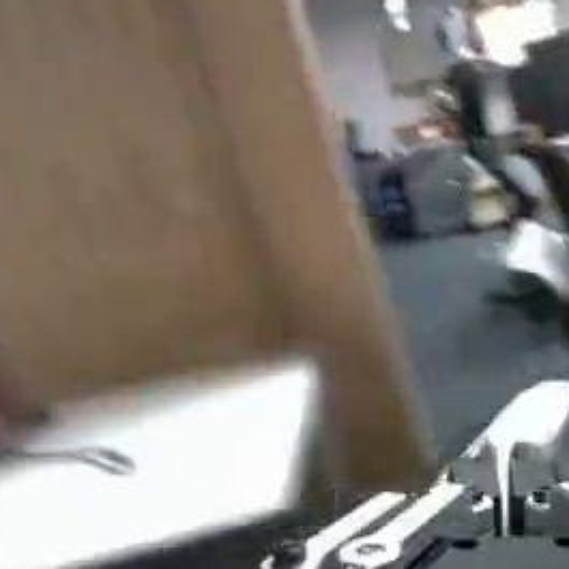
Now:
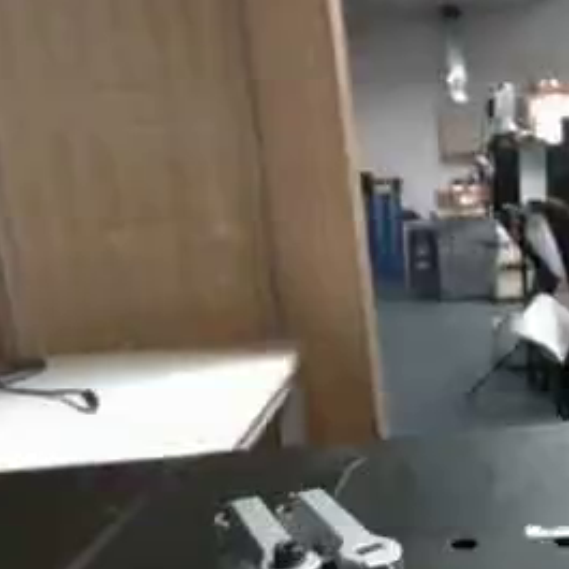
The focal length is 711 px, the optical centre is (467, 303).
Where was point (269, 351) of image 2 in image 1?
[281, 361]
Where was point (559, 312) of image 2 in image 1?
[550, 239]
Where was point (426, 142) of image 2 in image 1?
[376, 80]
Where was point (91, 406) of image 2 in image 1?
[122, 467]
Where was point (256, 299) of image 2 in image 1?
[253, 301]
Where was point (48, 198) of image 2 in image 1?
[15, 237]
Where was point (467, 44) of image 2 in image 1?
out of view
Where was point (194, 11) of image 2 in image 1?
[125, 9]
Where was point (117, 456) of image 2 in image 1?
[169, 528]
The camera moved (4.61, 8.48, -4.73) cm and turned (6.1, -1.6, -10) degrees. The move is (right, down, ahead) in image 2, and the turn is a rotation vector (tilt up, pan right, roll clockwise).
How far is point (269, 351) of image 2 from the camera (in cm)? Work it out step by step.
Same point in image 1: (281, 361)
Lens distortion: small
Corrected for the turn = (281, 361) rotated by (-6.1, 1.6, 10) degrees = (286, 405)
Shift in y = 405 - 351 = 54 px
Pixels from centre = 405 - 303 = 102 px
Depth = (focal length * move down - pixels from centre * move ahead) / shift = (711 * 8.48 - 102 * (-4.73)) / 54 = (6029.28 - (-482.46)) / 54 = 6511.74 / 54 = 120.6 cm
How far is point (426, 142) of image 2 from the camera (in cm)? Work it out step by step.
Same point in image 1: (376, 80)
Lens distortion: small
Corrected for the turn = (376, 80) rotated by (-6.1, 1.6, 10) degrees = (431, 151)
Shift in y = 151 - 142 = 9 px, too small to triangulate
Depth ≈ 691.7 cm
